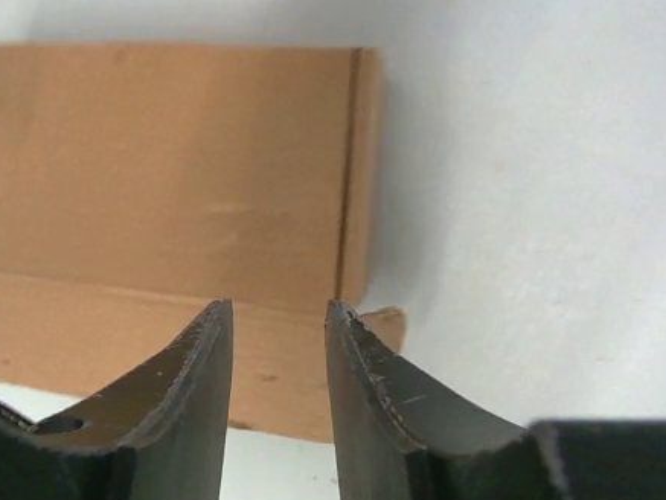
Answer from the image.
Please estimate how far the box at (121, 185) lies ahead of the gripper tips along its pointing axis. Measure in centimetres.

Around 7.9 cm to go.

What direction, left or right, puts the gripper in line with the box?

Looks like left.

